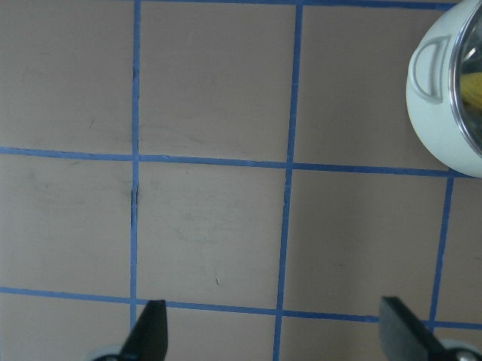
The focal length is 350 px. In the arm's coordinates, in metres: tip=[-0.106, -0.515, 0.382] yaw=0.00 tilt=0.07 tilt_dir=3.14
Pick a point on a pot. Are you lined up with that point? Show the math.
Pot: pixel (443, 104)
Spot straight below the gripper: (268, 192)
Offset right in the image ≈ 0.201 m
Offset up in the image ≈ 0.117 m
Image right, in the arm's axes = (cos(yaw), sin(yaw)) = (cos(0.00), sin(0.00)) = (1.000, 0.000)
Image up, in the arm's axes = (-sin(yaw), cos(yaw)) = (0.000, 1.000)
Move = offset right × image right + offset up × image up = 0.201 × (1.000, 0.000) + 0.117 × (0.000, 1.000) = (0.201, 0.117) m
Target = tip + move = (-0.106, -0.515) + (0.201, 0.117) = (0.095, -0.398) m
Length of the move = √(0.201² + 0.117²) = 0.233 m
Lined up (within 0.02 m)? 0.233 ≥ 0.02, so no
